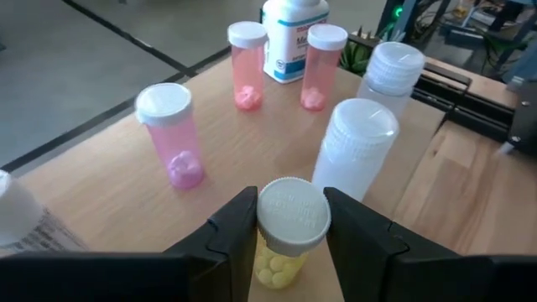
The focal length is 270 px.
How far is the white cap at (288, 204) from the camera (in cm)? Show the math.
Physical size ≈ 2.7 cm
Opposite edges: (276, 180), (310, 248)
Size in the image = √((310 − 276)² + (248 − 180)²) = 76 px
Depth = focal length × physical size ÷ size in the image = 270 × 2.7 ÷ 76 = 9.6 cm
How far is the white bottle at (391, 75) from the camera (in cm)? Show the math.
Physical size ≈ 3.1 cm
Opposite edges: (368, 65), (413, 85)
Size in the image = √((413 − 368)² + (85 − 65)²) = 49 px
Depth = focal length × physical size ÷ size in the image = 270 × 3.1 ÷ 49 = 17.1 cm
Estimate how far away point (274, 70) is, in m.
0.24
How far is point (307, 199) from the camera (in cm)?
9.9
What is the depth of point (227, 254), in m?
0.06
